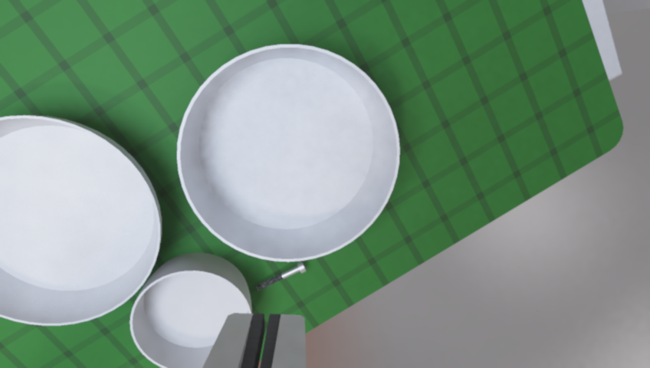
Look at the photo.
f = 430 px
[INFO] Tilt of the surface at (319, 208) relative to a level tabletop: 0°
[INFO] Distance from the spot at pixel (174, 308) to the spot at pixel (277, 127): 130 mm
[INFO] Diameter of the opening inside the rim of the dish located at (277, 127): 112 mm
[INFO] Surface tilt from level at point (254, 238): 80°
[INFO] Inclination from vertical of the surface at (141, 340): 2°
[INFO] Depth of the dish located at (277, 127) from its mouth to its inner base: 31 mm
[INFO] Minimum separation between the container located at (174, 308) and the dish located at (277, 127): 23 mm
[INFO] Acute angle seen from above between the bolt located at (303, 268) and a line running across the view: 24°
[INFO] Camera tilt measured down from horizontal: 72°
